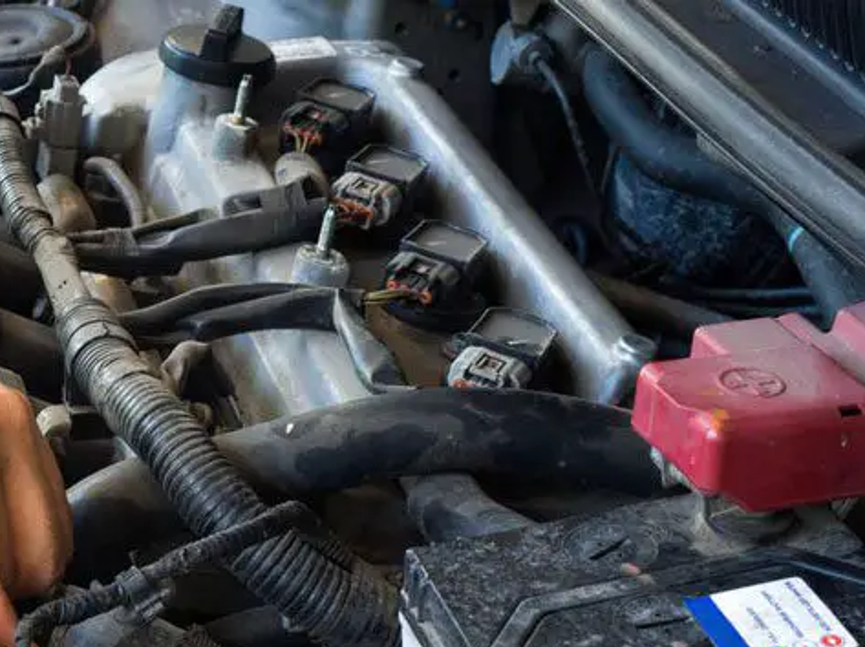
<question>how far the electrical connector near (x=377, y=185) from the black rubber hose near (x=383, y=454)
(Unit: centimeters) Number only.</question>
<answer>24.2</answer>
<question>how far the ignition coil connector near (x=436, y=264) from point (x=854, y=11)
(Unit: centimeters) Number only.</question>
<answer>29.5</answer>
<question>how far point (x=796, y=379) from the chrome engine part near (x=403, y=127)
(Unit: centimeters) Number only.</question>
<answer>48.4</answer>
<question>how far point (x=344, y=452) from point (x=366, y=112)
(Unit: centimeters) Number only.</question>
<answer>33.6</answer>
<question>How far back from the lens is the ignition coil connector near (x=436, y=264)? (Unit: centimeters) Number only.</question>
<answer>115.7</answer>
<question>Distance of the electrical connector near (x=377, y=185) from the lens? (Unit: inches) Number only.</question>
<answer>47.6</answer>
